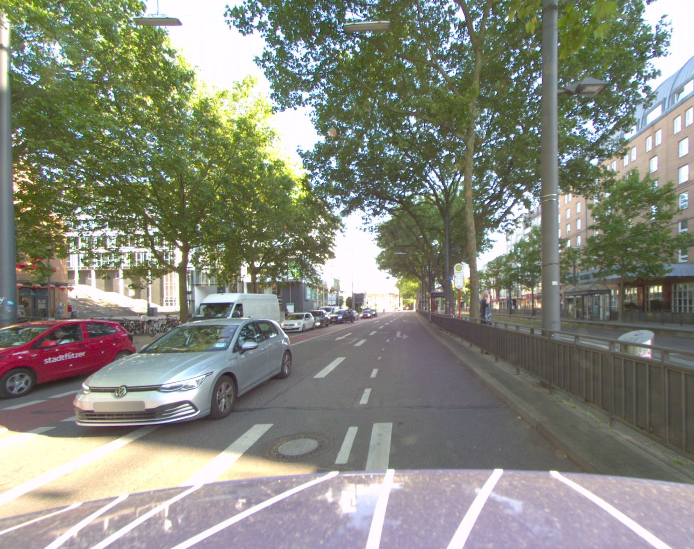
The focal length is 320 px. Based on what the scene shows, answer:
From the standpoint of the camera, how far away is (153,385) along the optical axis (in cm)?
439

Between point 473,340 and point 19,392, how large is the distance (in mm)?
10616

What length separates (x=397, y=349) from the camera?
12.1m

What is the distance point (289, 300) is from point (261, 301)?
1740 inches

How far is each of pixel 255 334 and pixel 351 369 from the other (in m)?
3.31

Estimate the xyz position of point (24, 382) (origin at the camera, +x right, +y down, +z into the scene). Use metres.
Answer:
(-6.40, 2.21, 7.17)

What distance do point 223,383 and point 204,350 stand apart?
1.78 meters

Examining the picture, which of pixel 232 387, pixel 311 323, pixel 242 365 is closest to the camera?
pixel 232 387

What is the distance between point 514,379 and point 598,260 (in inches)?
885

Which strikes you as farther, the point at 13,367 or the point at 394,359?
the point at 394,359

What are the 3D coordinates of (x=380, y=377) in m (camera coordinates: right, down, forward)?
(0.81, 2.47, 7.34)

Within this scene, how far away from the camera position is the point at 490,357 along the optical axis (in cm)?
755

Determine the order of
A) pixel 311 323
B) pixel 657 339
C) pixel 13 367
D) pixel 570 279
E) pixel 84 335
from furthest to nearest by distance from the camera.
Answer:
pixel 570 279 → pixel 311 323 → pixel 657 339 → pixel 84 335 → pixel 13 367

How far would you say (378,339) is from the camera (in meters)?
16.7

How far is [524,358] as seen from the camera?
5.28m

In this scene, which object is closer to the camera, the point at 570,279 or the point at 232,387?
the point at 232,387

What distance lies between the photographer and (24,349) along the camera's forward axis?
738 cm

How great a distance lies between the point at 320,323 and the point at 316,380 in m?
20.8

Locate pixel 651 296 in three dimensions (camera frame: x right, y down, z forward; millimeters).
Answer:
(36222, 2495, 33281)

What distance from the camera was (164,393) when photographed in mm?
4221

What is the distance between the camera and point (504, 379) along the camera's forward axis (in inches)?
235

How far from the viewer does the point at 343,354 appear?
1155 centimetres
